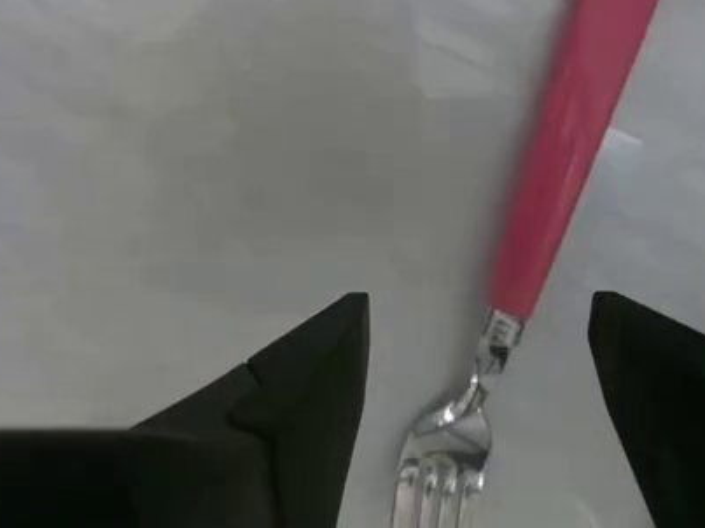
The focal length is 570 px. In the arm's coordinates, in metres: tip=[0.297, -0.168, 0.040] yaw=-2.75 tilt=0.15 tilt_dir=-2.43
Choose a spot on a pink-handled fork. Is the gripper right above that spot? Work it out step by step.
Pink-handled fork: at (571, 145)
Going straight down, the gripper lands at: (443, 241)
Offset right in the picture ≈ 0.029 m
Offset up in the picture ≈ 0.026 m
Picture right, in the arm's axes = (cos(yaw), sin(yaw)) = (cos(-2.75), sin(-2.75)) = (-0.924, -0.382)
Picture up, in the arm's axes = (-sin(yaw), cos(yaw)) = (0.382, -0.924)
Move = offset right · picture right + offset up · picture up = 0.029 · (-0.924, -0.382) + 0.026 · (0.382, -0.924) = (-0.017, -0.035) m
New position = tip + move = (0.297, -0.168) + (-0.017, -0.035) = (0.280, -0.203) m
Distance to move = √((-0.017)² + (-0.035)²) = 0.039 m
Lined up (within 0.02 m)? 0.039 ≥ 0.02, so no
